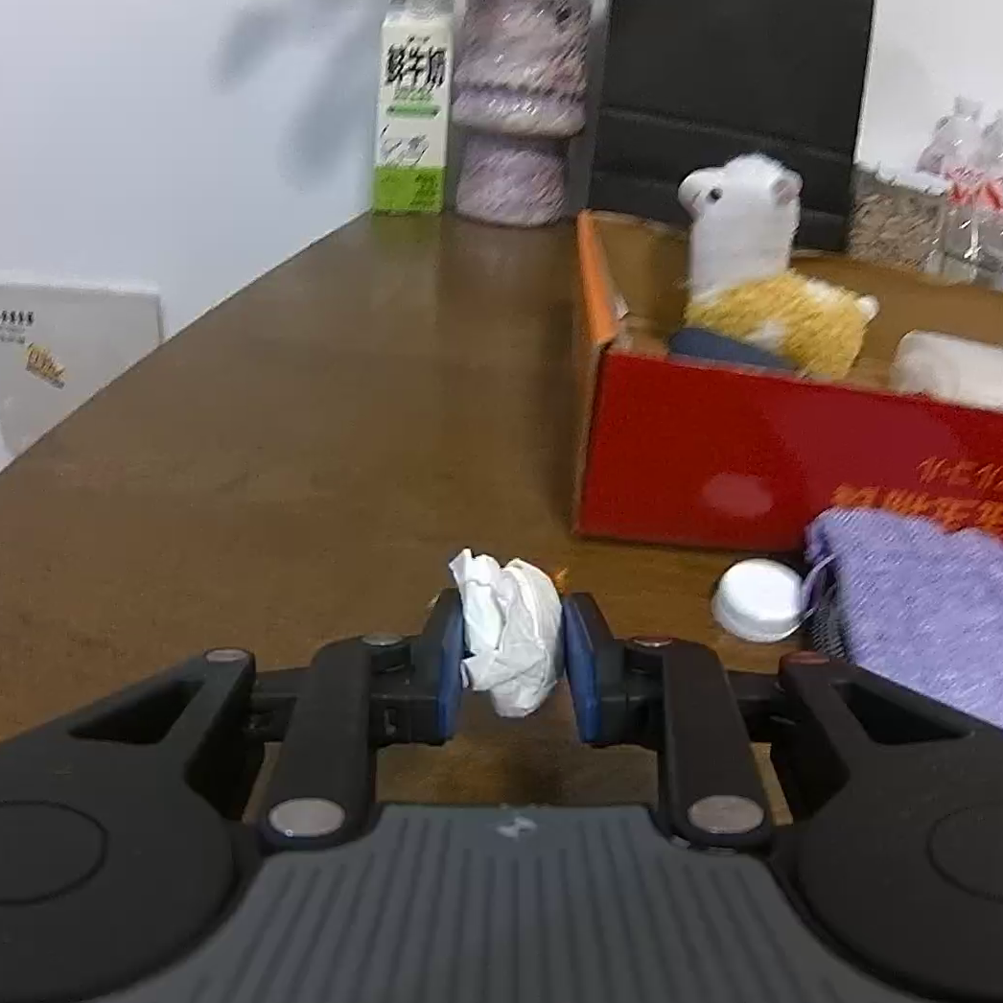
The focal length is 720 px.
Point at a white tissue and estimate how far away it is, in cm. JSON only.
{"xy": [511, 605], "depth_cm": 12.8}
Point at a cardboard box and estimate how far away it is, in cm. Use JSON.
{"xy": [697, 454], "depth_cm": 22.8}
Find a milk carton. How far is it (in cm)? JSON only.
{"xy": [415, 34], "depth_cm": 63.2}
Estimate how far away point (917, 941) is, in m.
0.038
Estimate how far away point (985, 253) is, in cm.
62.4
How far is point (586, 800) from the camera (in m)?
0.160
